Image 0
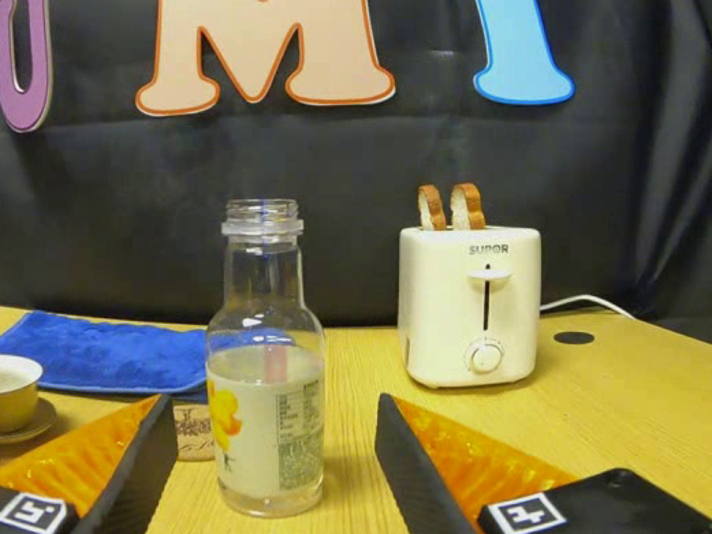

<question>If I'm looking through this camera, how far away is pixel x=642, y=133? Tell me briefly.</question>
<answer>Looking through the camera, pixel x=642, y=133 is about 61.5 cm away.</answer>
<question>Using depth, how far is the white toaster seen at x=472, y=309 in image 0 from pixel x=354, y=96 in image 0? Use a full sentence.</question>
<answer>Pixel x=354, y=96 in image 0 lies at a distance from the white toaster seen at x=472, y=309 in image 0 of about 38.7 cm.</answer>
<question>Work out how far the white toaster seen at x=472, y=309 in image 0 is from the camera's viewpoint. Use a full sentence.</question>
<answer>By my estimate, the white toaster seen at x=472, y=309 in image 0 is 41.3 cm from the camera.</answer>
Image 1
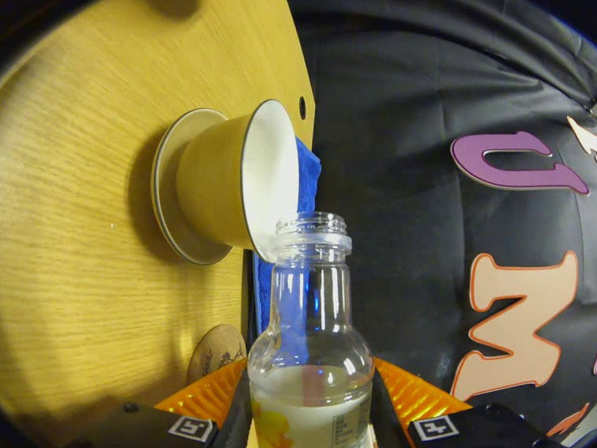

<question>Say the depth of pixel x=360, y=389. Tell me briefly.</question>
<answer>Along the camera's viewing axis, pixel x=360, y=389 is 8.3 cm out.</answer>
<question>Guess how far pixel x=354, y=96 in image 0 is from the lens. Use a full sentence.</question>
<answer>The range from the camera to pixel x=354, y=96 in image 0 is 58.7 cm.</answer>
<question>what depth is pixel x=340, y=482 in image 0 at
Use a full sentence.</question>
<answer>The image puts pixel x=340, y=482 in image 0 at a depth of 27.6 cm.</answer>
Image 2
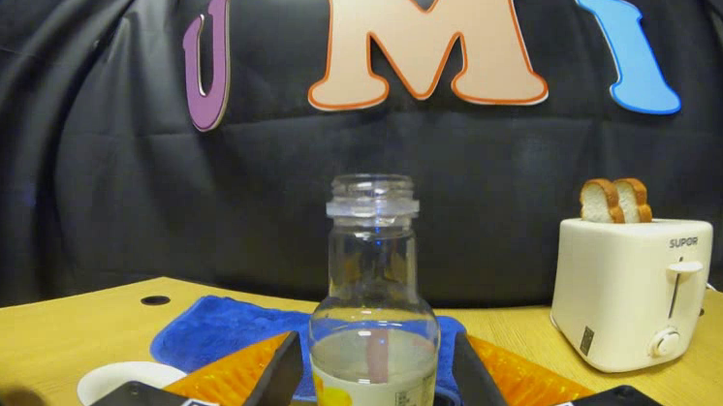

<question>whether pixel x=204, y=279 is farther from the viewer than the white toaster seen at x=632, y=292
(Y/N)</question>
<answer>Y</answer>
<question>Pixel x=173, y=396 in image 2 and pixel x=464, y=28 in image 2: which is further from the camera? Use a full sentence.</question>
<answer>Checking pixel x=173, y=396 in image 2 against pixel x=464, y=28 in image 2, the farther from the camera turns out to be pixel x=464, y=28 in image 2.</answer>
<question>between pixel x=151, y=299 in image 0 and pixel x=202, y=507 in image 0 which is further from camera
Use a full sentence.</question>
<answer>Of pixel x=151, y=299 in image 0 and pixel x=202, y=507 in image 0, the more distant from the viewpoint is pixel x=151, y=299 in image 0.</answer>
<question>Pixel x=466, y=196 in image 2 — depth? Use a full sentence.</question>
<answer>The camera is separated from pixel x=466, y=196 in image 2 by 47.4 cm.</answer>
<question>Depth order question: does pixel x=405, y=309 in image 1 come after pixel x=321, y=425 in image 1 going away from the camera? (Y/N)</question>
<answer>Y</answer>
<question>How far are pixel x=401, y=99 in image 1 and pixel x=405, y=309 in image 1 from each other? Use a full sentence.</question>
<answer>The segment joining pixel x=401, y=99 in image 1 and pixel x=405, y=309 in image 1 has a length of 53.2 cm.</answer>
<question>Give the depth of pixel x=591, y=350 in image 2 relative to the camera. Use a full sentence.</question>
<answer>Pixel x=591, y=350 in image 2 has a depth from the camera of 22.1 cm.</answer>
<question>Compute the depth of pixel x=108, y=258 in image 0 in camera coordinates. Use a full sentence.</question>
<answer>The camera sees pixel x=108, y=258 in image 0 at a depth of 62.3 cm.</answer>
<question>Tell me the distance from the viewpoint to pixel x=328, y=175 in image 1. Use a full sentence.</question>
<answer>The z-distance from the camera to pixel x=328, y=175 in image 1 is 57.3 cm.</answer>
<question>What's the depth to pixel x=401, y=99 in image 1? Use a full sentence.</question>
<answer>Looking through the camera, pixel x=401, y=99 in image 1 is about 49.3 cm away.</answer>
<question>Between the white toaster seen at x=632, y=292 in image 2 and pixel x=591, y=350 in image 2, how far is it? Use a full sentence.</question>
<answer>The 3D distance between pixel x=591, y=350 in image 2 and the white toaster seen at x=632, y=292 in image 2 comes to 8.8 cm.</answer>
